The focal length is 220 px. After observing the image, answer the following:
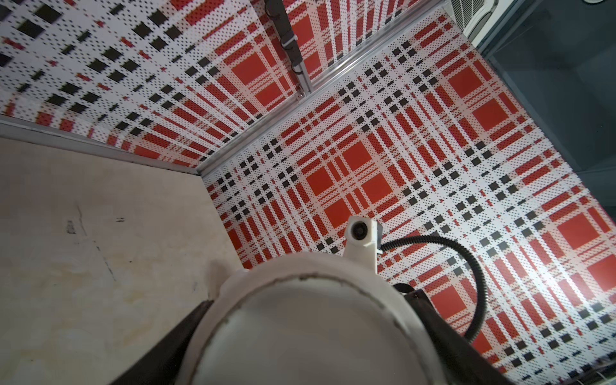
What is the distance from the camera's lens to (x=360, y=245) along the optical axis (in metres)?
0.260

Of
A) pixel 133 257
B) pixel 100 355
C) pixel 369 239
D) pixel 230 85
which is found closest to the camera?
pixel 369 239

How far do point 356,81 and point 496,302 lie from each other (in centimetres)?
72.8

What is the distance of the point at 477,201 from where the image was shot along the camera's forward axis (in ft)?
2.021

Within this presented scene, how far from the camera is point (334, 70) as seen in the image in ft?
2.298

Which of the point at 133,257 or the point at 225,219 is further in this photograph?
the point at 225,219

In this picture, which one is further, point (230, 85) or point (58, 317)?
point (230, 85)

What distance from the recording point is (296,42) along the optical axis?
1.607 ft

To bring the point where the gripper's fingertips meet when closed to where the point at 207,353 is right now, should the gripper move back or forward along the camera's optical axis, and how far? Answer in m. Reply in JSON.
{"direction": "back", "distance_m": 0.030}

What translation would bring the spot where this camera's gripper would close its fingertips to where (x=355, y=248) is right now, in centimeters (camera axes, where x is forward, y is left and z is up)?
(16.7, -5.3, -1.5)

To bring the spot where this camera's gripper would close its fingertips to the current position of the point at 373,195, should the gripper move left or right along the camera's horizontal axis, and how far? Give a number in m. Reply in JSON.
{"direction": "right", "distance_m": 0.195}

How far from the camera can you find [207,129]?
2.097 ft

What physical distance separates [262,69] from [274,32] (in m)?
0.094

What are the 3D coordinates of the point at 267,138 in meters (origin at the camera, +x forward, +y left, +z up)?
(0.758, 0.152, 0.170)

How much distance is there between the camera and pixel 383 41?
683mm

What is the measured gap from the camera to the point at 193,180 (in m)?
0.685

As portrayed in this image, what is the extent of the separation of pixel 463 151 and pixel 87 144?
0.923 m

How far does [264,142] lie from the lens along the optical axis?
2.492 ft

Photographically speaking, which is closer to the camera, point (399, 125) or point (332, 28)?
point (332, 28)

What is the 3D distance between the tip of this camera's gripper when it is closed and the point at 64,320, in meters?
0.385

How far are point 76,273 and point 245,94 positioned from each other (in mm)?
491

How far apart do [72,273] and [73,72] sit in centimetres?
30.9

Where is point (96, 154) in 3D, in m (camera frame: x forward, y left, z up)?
(0.449, 0.447, 0.070)

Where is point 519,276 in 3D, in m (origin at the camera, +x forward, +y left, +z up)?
(0.585, -0.565, -0.219)

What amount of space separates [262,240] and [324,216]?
0.226m

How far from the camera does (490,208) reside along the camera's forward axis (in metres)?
0.608

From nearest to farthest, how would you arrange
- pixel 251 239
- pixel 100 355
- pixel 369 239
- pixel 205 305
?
1. pixel 205 305
2. pixel 369 239
3. pixel 100 355
4. pixel 251 239
